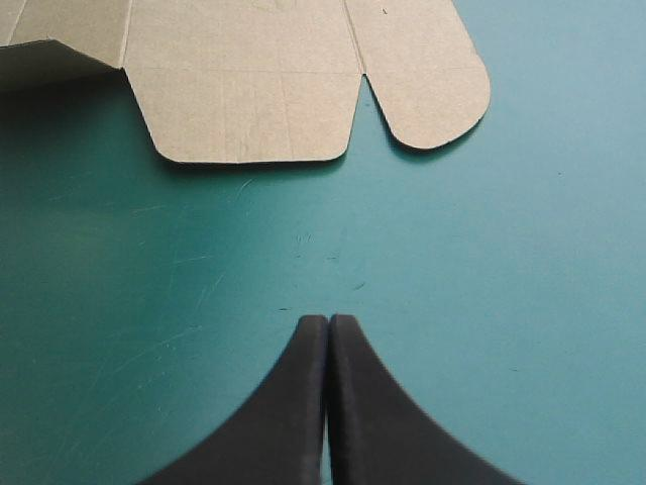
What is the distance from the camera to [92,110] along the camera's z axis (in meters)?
0.358

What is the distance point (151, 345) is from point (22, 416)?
0.063 metres

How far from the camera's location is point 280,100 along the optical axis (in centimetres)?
36.5

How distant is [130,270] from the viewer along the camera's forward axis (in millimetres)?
281

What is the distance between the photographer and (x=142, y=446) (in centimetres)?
22.6

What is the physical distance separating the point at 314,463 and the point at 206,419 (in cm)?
18.9

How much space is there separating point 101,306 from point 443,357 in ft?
0.595

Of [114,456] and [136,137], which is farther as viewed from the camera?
[136,137]

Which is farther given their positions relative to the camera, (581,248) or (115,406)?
(581,248)

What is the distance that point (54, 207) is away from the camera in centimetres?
30.6

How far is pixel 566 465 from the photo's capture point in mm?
228

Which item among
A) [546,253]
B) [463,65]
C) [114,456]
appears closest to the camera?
[114,456]

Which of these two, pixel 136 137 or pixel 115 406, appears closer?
pixel 115 406

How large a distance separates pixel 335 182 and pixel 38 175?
7.46 inches

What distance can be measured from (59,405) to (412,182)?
23.4cm

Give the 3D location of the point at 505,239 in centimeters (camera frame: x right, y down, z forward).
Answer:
(11.1, 1.3, 30.4)

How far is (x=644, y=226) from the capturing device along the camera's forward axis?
1.034 ft

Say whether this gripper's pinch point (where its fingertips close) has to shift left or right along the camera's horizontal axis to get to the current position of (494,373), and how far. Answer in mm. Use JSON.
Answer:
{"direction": "right", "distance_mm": 85}

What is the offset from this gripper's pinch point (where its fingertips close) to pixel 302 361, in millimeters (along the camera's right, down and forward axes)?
(-5, -5, -28)

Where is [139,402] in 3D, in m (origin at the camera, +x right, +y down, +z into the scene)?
(-0.086, 0.087, 0.237)

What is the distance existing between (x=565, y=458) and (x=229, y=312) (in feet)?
0.575

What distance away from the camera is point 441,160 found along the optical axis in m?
0.343

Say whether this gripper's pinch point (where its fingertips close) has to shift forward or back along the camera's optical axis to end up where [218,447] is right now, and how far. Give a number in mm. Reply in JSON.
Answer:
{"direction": "back", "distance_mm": 55}

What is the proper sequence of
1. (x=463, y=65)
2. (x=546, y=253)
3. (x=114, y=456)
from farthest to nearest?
(x=463, y=65), (x=546, y=253), (x=114, y=456)

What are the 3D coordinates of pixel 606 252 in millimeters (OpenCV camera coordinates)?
(170, 20, 302)

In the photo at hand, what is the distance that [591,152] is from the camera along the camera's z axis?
0.354 meters

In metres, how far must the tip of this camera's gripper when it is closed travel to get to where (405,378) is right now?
0.141
